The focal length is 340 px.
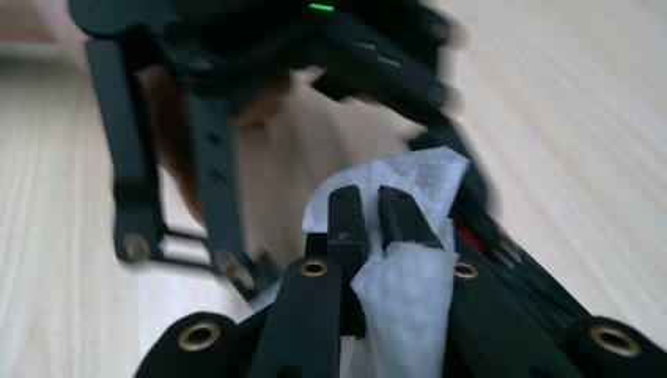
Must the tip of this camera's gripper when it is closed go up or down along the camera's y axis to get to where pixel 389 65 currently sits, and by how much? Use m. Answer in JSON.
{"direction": "up", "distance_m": 0.045}

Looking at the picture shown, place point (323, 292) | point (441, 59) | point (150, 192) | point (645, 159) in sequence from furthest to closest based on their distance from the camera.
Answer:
point (645, 159), point (441, 59), point (150, 192), point (323, 292)

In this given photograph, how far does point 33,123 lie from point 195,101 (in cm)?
16.1

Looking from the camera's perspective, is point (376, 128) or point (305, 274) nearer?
point (305, 274)

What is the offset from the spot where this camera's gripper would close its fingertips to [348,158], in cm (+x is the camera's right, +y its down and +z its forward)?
(-0.1, -2.2, 6.6)

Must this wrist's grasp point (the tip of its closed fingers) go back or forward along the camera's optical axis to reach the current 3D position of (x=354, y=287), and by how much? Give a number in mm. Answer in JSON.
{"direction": "back", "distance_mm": 42}

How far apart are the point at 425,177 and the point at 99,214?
147mm

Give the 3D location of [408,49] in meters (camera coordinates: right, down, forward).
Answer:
(0.026, -0.048, 0.117)

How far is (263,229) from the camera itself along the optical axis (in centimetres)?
15.5

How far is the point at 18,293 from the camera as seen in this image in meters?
0.137

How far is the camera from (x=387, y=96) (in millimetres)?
117

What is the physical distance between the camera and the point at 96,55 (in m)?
0.081

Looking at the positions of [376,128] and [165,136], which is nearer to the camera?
[165,136]

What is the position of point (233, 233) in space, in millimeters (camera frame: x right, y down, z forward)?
(-27, 12, 94)

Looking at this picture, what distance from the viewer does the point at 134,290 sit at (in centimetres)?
13.9

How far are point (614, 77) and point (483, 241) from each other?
20.1 cm

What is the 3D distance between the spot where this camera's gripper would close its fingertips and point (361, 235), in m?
0.037

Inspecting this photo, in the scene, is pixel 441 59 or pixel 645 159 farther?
pixel 645 159

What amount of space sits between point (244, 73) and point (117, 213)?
5.0 centimetres

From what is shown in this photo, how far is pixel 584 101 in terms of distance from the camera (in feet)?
0.671

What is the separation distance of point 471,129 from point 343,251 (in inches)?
5.74

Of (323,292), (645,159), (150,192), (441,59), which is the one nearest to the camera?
(323,292)

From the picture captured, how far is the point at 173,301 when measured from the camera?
0.137 meters

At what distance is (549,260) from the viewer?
0.149m

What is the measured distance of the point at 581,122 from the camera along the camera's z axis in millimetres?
195

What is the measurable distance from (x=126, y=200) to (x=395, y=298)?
6.9 cm

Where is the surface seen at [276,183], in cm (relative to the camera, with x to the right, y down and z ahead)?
(-2.8, -0.3, 16.9)
